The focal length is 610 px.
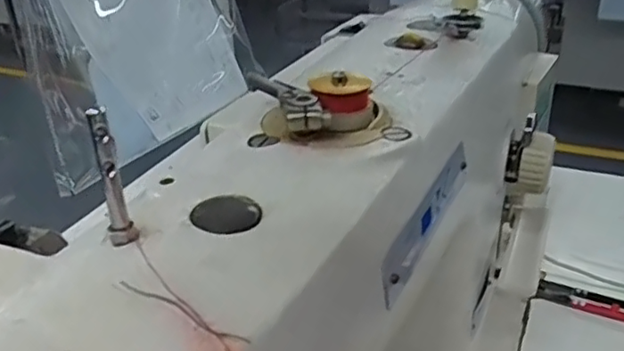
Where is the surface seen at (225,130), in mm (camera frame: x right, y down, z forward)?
(-44, -23, 307)

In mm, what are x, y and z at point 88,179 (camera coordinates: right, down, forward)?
(-186, 3, 508)

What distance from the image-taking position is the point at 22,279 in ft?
0.534

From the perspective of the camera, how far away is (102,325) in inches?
5.42

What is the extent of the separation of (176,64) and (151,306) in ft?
1.722

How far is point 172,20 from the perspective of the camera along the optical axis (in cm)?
62.9

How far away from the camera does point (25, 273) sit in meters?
0.165

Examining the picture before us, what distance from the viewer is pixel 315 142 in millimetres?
221

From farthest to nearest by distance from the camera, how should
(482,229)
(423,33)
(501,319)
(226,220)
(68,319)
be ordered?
1. (482,229)
2. (501,319)
3. (423,33)
4. (226,220)
5. (68,319)

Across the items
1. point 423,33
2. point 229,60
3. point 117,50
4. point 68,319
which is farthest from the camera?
point 229,60

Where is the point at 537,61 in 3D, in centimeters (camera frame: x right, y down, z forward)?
(18.2, -9.2, 49.0)

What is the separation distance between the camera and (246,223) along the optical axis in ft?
0.578

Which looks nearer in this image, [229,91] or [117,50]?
[117,50]

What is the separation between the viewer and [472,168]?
1.373 ft

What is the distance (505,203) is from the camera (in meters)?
0.481

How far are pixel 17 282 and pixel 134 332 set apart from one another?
4.6 centimetres

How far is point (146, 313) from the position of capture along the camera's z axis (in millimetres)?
142

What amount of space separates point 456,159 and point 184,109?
0.421 meters

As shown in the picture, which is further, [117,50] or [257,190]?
[117,50]

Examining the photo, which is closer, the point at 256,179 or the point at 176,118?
the point at 256,179

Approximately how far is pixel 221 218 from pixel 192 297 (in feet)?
0.113

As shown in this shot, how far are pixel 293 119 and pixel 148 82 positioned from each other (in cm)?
43.6

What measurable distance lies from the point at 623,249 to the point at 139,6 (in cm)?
50.9
